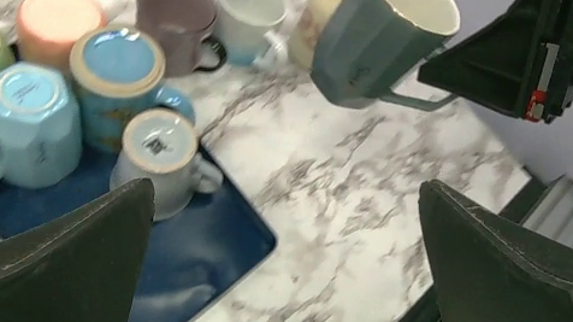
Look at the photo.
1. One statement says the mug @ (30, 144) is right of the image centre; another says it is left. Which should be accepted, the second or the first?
The second.
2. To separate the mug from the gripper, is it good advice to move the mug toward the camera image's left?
Yes.
